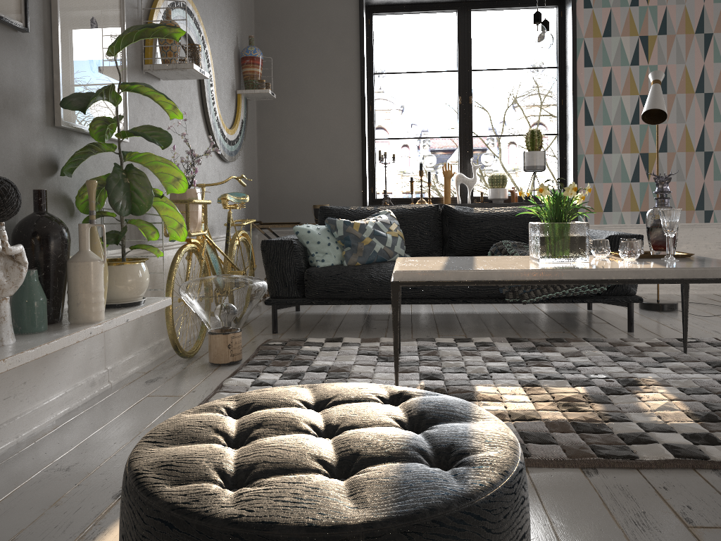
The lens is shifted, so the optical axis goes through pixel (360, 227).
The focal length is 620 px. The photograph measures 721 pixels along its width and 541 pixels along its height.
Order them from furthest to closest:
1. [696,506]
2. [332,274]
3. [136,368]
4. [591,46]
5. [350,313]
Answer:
[591,46], [350,313], [332,274], [136,368], [696,506]

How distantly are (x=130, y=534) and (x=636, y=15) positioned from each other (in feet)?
18.1

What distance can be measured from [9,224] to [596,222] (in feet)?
14.9

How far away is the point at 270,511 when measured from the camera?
86cm

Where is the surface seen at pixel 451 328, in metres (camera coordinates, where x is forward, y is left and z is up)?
(3.92, -0.57, -0.63)

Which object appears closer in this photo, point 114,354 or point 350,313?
point 114,354

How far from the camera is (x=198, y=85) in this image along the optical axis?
4028 mm

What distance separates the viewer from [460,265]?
2.65m

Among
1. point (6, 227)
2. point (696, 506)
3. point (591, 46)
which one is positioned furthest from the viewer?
point (591, 46)

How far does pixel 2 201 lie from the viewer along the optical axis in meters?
1.74

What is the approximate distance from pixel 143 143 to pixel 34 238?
1.24 metres

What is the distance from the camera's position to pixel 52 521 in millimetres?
1533

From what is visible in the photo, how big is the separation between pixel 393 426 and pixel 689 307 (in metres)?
4.09

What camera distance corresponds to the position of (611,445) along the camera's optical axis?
6.24 ft

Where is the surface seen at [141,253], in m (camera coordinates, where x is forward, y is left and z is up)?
(3.09, 1.09, -0.13)

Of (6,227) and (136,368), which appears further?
(136,368)

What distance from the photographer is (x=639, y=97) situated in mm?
5248

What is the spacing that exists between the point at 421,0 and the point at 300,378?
3.89 metres

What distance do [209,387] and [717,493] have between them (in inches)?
75.5

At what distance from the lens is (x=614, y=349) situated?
320 cm

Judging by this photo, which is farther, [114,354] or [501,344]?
[501,344]

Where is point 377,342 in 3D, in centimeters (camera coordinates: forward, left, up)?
(344, -9, -63)

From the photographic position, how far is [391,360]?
3.06 metres
